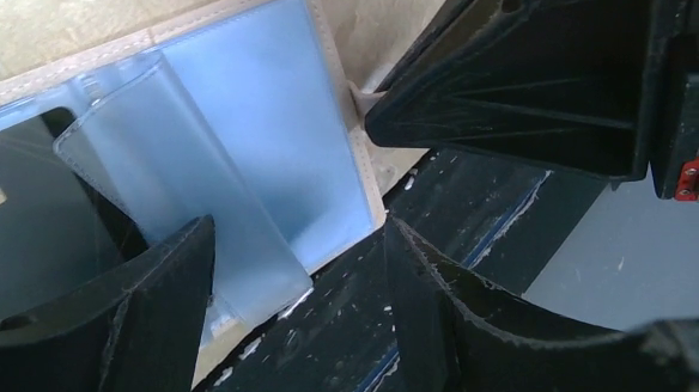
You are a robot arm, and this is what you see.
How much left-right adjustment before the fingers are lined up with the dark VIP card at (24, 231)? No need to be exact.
Roughly 7 cm to the left for the dark VIP card at (24, 231).
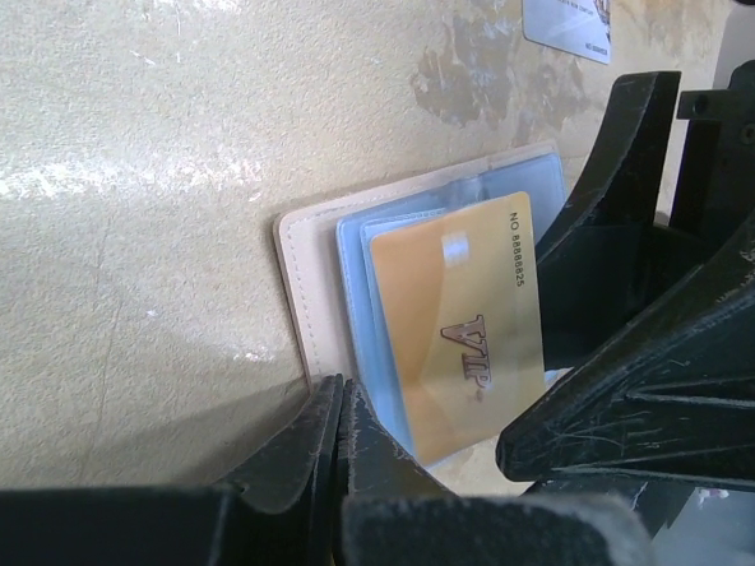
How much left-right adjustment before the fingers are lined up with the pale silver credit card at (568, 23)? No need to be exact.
Roughly 10 cm to the right for the pale silver credit card at (568, 23).
